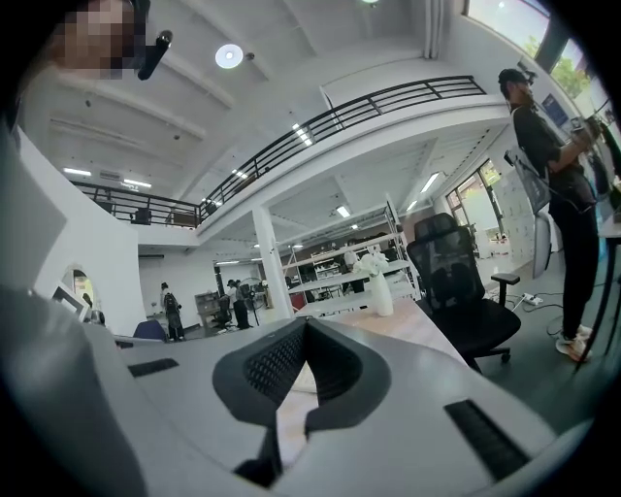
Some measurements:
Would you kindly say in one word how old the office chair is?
Unknown

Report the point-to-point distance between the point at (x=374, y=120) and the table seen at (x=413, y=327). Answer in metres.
2.51m.

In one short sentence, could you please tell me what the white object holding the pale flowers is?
It is a white vase.

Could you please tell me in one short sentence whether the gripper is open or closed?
The gripper looks open, with a gap between its two dark jaws.

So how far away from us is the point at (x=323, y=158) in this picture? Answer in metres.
2.05m.

